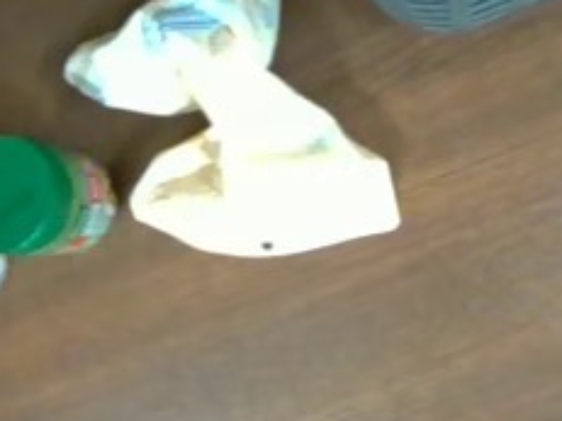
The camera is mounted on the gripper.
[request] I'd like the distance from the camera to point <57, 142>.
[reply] 0.529 m
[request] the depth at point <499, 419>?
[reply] 0.450 m
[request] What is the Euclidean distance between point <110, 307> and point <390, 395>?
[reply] 0.184 m
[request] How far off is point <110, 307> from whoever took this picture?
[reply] 0.513 m
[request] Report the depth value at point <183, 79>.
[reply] 0.452 m
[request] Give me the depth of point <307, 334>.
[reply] 0.480 m
